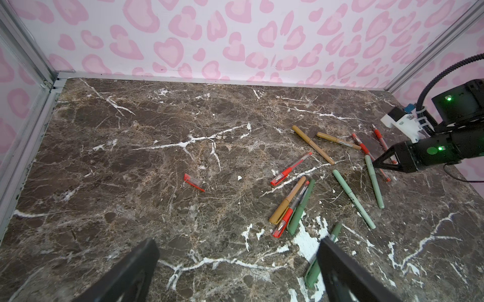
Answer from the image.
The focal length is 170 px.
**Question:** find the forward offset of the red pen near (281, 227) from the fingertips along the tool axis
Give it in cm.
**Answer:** 16.8 centimeters

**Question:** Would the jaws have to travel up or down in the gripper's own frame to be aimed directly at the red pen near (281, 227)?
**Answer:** down

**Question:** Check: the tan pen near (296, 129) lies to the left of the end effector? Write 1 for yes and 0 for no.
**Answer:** 0

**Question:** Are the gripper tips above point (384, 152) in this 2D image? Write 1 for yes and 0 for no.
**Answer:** 0

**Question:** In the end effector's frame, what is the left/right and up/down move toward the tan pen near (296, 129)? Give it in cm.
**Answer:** 17.4 centimeters to the right, 7.2 centimeters down

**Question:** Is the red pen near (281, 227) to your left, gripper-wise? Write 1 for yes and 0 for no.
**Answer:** 0

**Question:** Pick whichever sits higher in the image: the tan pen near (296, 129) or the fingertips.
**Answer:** the tan pen near (296, 129)

